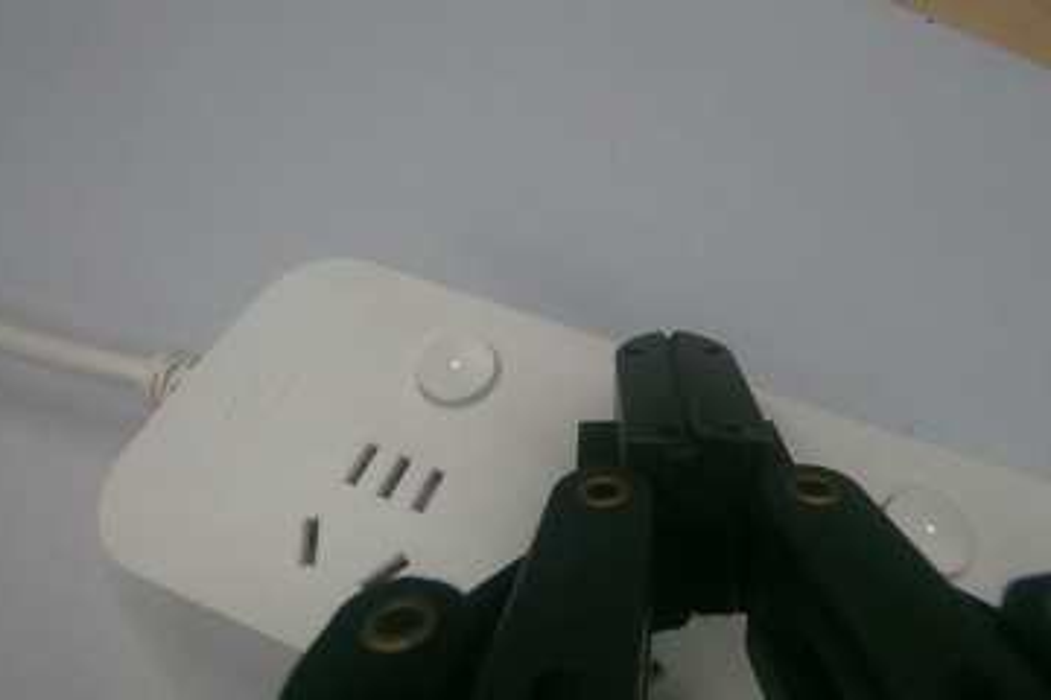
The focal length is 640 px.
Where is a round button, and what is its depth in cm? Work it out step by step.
Pixel: (459, 366)
Endpoints: (418, 371), (497, 371)
Size in the image = 497 − 418 = 79 px
Real size ≈ 1.4 cm
Depth = focal length × real size / size in the image = 640 × 1.4 / 79 = 11.3 cm
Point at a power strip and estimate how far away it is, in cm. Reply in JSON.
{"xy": [351, 456], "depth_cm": 10.5}
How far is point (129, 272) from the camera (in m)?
0.17
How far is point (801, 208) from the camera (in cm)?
18.0
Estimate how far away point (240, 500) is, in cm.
10.1
